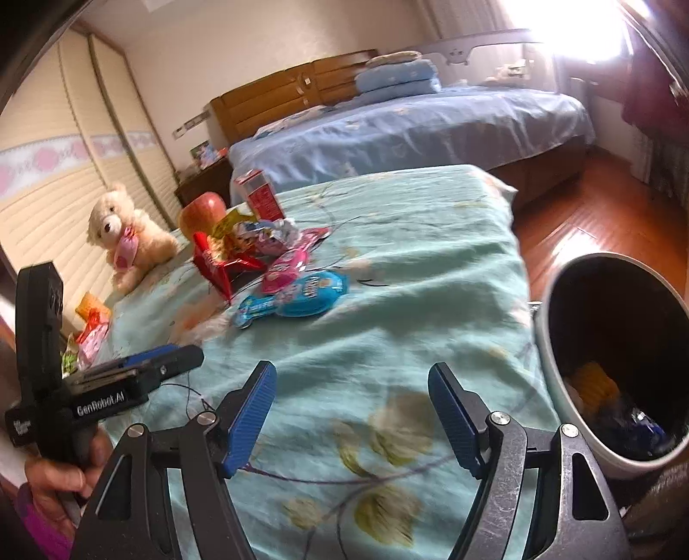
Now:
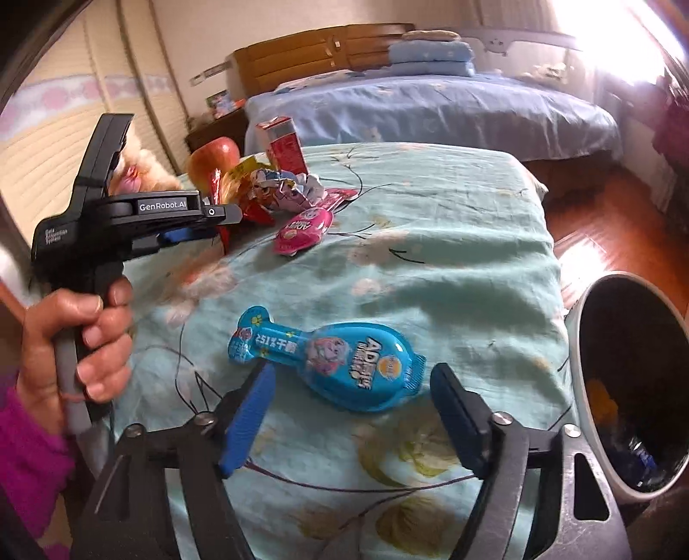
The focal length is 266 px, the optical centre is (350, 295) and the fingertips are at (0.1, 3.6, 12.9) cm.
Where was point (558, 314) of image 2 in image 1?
[517, 305]
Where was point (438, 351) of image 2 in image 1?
[401, 356]
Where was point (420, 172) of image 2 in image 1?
[385, 201]
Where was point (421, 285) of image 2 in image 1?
[382, 303]
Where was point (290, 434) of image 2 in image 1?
[280, 438]
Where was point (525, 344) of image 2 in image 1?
[481, 338]
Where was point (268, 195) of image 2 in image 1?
[251, 245]
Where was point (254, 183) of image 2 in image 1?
[237, 235]
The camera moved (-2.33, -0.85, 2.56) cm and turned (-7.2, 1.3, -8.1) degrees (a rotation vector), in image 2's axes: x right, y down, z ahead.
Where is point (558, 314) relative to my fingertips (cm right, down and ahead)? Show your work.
Same point in image 1: (517, 305)
Lens distortion: too large to triangulate
Depth ≈ 12.3 cm
Right of the camera ≈ 12.5 cm
Down from the camera ≈ 1.1 cm
Offset = (right, down, depth) - fingertips = (12.5, 1.1, 12.3) - (0.1, 3.6, 12.9) = (12.4, -2.5, -0.6) cm
Would closing now pinch that exact spot? no
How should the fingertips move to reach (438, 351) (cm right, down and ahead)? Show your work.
Same point in image 1: (401, 356)
Lens distortion: small
Corrected for the turn = (401, 356) rotated by (7.2, -1.3, 8.1) degrees = (387, 328)
Disparity in x = 387 - 438 = -51 px
Pixels from centre = 387 - 350 = 37 px
Depth = (focal length × move right - pixels from centre × move ahead) / disparity = (266 × (-2.33) - 37 × 2.56) / (-51) = (-619.78 - 94.72) / (-51) = -714.5 / (-51) = 14.0 cm
Right of the camera ≈ 4.9 cm
Down from the camera ≈ 3.1 cm
Offset = (right, down, depth) - fingertips = (4.9, 3.1, 14.0) - (0.1, 3.6, 12.9) = (4.8, -0.5, 1.1) cm
Would closing now pinch that exact spot? maybe
